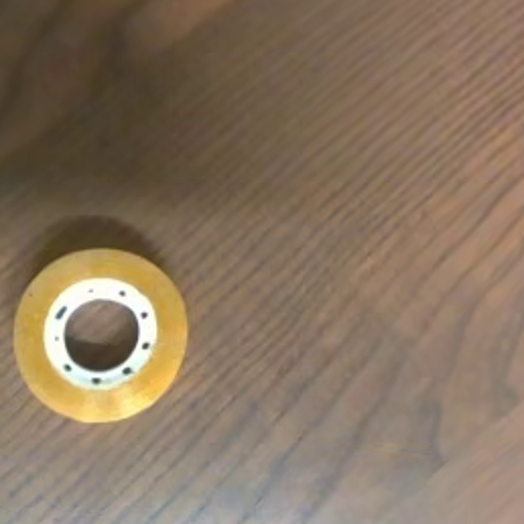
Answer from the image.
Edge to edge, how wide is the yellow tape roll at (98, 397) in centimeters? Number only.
5.4
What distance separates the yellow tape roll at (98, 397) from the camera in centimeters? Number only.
20.8
